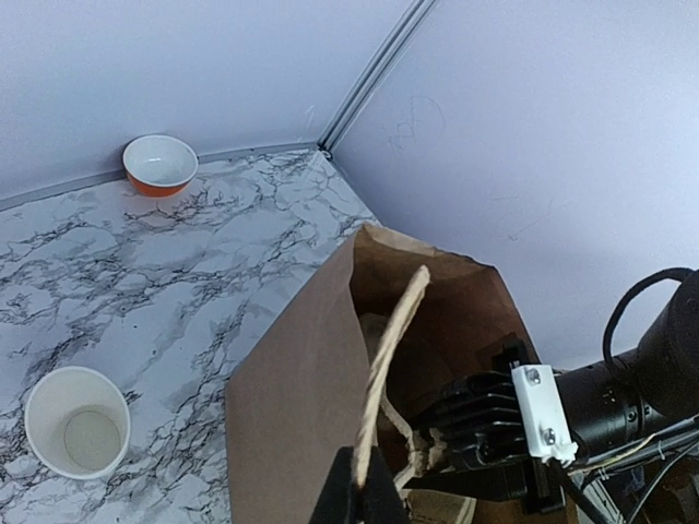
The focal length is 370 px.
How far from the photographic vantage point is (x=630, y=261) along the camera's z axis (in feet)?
1.738

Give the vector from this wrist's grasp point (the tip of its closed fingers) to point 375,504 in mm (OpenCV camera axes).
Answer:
(3, -5, -29)

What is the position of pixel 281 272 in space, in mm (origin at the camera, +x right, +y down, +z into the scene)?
(-114, 5, 557)

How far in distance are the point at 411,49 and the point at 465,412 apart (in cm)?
74.6

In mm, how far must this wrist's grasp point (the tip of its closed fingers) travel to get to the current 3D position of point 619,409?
158

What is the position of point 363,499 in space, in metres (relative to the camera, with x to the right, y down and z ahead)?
(0.002, 0.051, 0.071)

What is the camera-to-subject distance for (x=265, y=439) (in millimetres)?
259

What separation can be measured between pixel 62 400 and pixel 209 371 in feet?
0.651

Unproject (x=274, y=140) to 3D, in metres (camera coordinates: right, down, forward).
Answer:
(-0.174, -0.276, 0.746)

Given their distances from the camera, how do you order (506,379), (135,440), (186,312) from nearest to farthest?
(506,379) < (135,440) < (186,312)

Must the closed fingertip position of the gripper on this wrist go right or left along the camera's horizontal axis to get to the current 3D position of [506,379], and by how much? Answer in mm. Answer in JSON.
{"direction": "right", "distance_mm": 56}

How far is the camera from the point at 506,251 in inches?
26.82

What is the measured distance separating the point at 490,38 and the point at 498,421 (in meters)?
0.688

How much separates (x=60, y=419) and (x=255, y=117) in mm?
584

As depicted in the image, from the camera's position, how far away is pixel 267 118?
2.185 ft

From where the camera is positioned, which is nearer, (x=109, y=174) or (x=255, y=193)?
(x=109, y=174)

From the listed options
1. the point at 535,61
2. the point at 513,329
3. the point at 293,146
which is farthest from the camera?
the point at 293,146

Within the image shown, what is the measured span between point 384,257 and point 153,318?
0.325 metres

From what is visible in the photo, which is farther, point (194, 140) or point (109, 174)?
point (194, 140)

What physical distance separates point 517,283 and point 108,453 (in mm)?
713

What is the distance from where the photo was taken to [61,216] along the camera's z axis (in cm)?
39.9

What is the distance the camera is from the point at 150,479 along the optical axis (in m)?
0.303

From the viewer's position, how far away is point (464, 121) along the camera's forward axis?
0.653 meters

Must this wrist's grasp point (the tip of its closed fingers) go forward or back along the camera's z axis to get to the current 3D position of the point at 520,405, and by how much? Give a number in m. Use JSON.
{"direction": "forward", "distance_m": 0.029}

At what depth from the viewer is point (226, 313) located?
47.0 cm

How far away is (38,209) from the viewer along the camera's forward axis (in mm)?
382

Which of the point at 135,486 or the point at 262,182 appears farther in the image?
the point at 262,182
